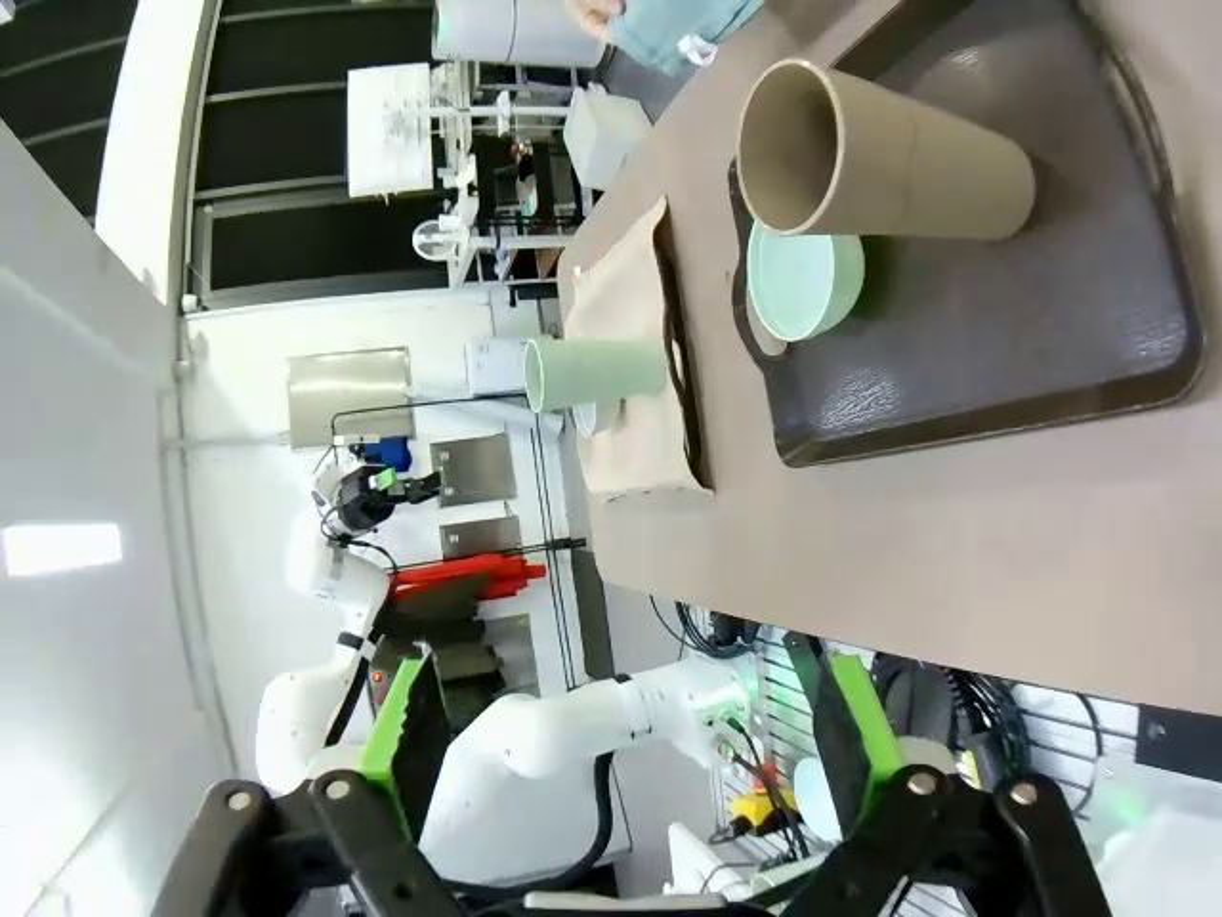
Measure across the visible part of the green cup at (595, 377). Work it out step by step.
Physical size ~ 7.1 cm
Edge pixels: (595, 341), (595, 402)
Apparent size = 402 - 341 = 61 px
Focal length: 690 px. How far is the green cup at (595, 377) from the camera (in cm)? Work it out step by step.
Depth = focal length * physical size / apparent size = 690 * 7.1 / 61 = 80.3 cm
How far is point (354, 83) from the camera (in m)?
2.776
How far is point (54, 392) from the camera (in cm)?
198.7
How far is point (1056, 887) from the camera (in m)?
0.068
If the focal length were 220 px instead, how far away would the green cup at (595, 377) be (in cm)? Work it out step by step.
Depth = focal length * physical size / apparent size = 220 * 7.1 / 61 = 25.6 cm
